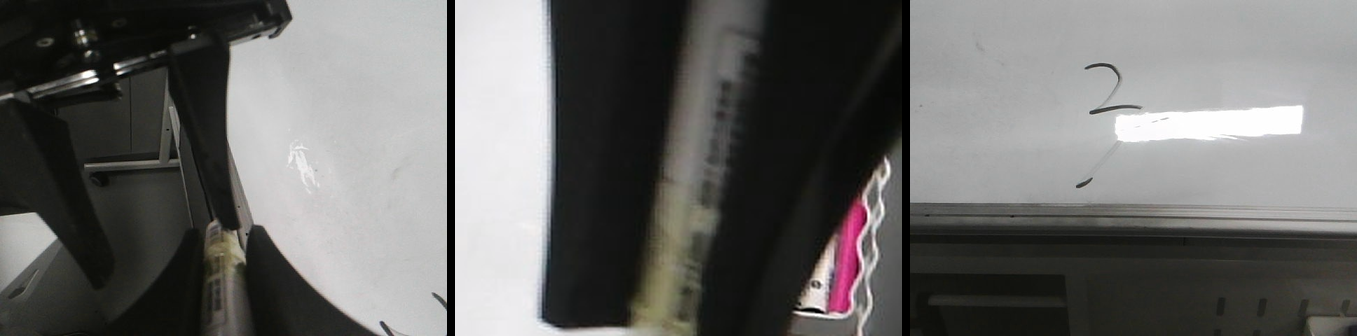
Question: Please report the distance between the lens and the spot at (x=641, y=274).
Answer: about 11.0 centimeters

Question: i need the depth for the spot at (x=480, y=253)
Answer: about 34.4 centimeters

Question: How far is the spot at (x=466, y=216) from where the picture was taken?
Answer: about 34.8 centimeters

Question: Along the viewing direction, how far away is the spot at (x=522, y=175)?
Answer: about 36.9 centimeters

Question: Let me know the depth of the spot at (x=770, y=173).
Answer: about 9.8 centimeters

Question: is the spot at (x=812, y=188) nearer to camera compared to the spot at (x=533, y=101)
Answer: yes

